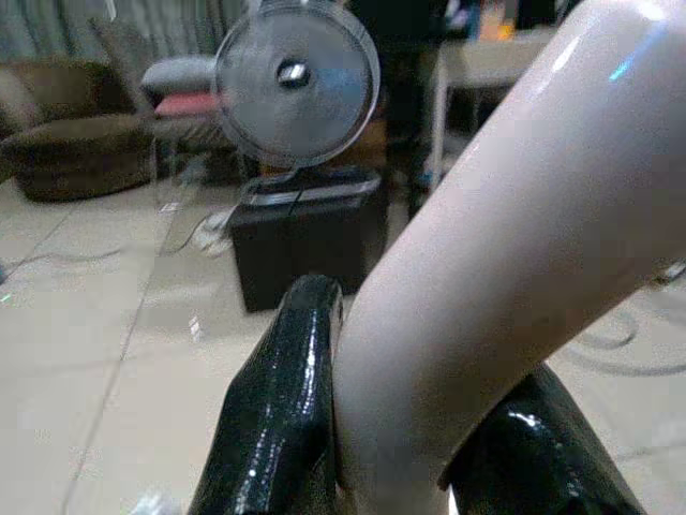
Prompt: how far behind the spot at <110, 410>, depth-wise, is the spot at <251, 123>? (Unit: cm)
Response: About 16.6 centimeters

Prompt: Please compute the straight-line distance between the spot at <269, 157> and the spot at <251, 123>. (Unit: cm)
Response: About 9.4 centimeters

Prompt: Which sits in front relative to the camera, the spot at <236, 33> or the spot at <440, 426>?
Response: The spot at <440, 426>

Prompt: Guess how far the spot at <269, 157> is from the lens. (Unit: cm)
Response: About 111.2 centimeters

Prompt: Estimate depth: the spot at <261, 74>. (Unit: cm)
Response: About 108.3 centimeters

